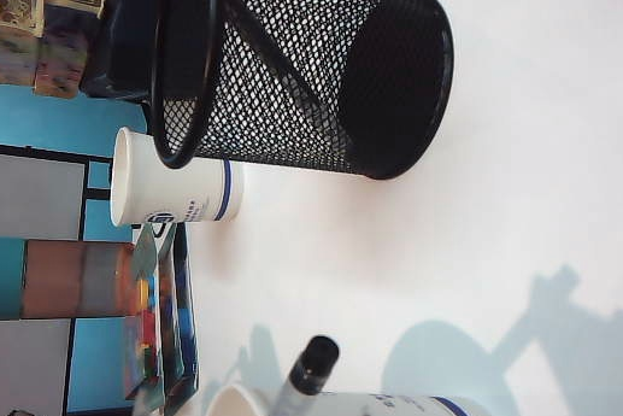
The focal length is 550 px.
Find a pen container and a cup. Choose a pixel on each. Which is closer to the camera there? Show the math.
Pen container: at (318, 70), depth ≈ 20.1 cm
Cup: at (150, 193), depth ≈ 37.5 cm
Depths: 20.1 < 37.5
Closer: pen container
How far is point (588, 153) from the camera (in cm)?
15.9
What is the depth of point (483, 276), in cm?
19.2
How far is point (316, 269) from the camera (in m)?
0.302
